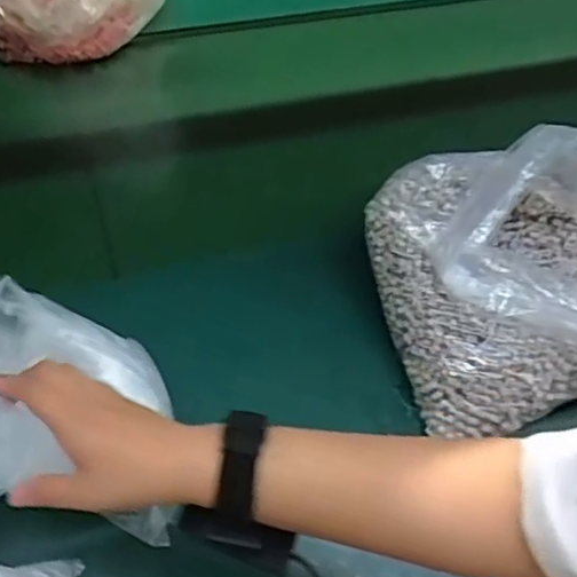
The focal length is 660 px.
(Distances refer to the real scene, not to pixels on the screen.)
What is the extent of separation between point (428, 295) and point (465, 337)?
47mm

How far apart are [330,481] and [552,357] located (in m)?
0.301

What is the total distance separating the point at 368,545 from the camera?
0.375 metres

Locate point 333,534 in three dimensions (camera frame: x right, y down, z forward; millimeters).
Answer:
(24, 136, 378)

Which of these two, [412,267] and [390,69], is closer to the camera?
[412,267]

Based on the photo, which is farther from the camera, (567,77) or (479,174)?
(567,77)

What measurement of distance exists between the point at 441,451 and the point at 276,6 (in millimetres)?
819

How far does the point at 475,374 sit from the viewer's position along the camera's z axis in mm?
590

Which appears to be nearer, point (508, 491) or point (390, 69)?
point (508, 491)

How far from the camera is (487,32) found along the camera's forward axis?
1103mm

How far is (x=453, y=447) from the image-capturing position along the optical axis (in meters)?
0.386

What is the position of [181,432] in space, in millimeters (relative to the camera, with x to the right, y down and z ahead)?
(-64, 85, 387)

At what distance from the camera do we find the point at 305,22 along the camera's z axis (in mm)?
964

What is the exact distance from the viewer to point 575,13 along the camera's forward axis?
3.763 ft

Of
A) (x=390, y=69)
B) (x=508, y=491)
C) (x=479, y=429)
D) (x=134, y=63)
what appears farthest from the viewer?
(x=390, y=69)

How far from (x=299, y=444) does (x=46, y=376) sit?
0.524 ft

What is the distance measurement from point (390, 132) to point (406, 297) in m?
0.340

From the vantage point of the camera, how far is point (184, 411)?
2.594 feet

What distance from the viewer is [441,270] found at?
1.972 feet

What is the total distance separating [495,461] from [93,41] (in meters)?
0.726

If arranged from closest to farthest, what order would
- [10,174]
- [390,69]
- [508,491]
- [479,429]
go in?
1. [508,491]
2. [479,429]
3. [10,174]
4. [390,69]

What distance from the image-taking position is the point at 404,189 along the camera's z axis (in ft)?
2.083

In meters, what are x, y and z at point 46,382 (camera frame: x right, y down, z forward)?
(-0.149, 0.058, 0.390)
